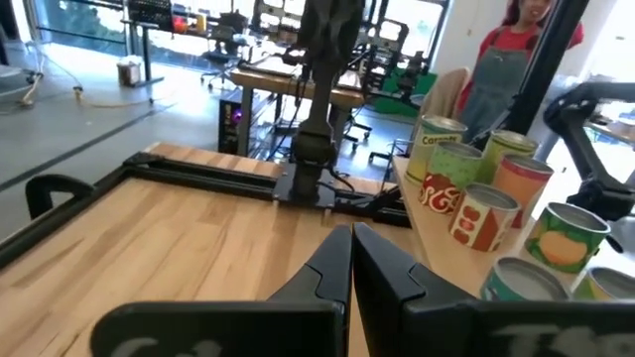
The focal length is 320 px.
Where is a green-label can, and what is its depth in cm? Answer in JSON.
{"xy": [442, 129], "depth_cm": 46.2}
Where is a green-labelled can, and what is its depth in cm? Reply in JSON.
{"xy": [570, 231], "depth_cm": 34.1}
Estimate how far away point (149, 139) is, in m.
2.813
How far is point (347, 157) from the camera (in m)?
3.000
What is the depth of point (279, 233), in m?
0.573
